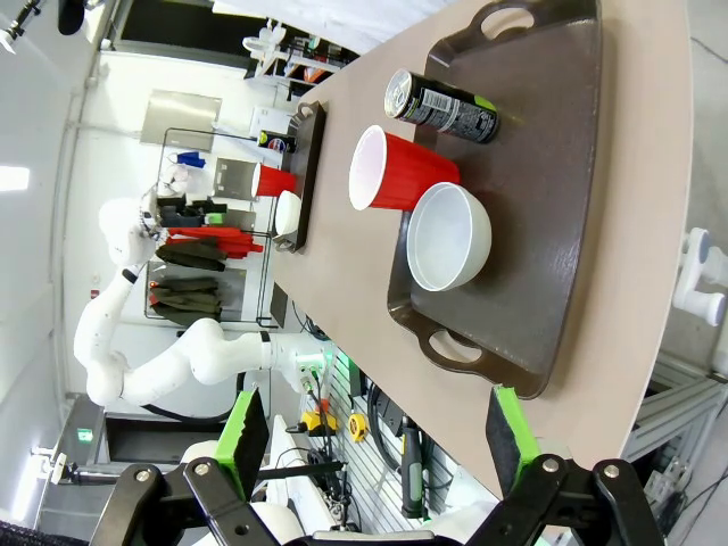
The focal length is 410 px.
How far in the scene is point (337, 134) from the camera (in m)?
0.87

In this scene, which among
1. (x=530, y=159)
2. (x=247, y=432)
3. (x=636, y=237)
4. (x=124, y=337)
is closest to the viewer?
(x=247, y=432)

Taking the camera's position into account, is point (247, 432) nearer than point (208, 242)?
Yes

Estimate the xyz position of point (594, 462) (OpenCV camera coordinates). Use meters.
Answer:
(0.185, 0.148, 0.283)

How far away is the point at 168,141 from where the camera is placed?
405.2 centimetres

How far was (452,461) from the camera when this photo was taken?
66.5 centimetres

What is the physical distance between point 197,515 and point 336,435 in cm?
109.0

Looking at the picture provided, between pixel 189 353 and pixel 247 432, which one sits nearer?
pixel 247 432

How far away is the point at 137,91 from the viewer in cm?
378.0

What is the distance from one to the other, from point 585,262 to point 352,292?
47.9cm

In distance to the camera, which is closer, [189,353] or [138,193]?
[189,353]

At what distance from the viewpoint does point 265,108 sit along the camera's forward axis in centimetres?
432.5

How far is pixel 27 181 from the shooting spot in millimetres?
2711

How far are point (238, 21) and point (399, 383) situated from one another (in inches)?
198.68

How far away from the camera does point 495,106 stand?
42.1 centimetres

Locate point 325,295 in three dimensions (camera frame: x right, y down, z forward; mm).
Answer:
(-91, 27, 859)

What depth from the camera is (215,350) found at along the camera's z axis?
3.504 feet

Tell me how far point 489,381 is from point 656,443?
38.3 cm

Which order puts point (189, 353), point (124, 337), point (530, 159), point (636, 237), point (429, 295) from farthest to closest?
point (124, 337) → point (189, 353) → point (429, 295) → point (530, 159) → point (636, 237)

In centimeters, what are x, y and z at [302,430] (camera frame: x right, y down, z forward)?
(-19.8, 43.5, 114.9)

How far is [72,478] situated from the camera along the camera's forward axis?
24.84 inches

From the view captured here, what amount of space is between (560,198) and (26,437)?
4516 millimetres

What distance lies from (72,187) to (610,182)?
496.0cm
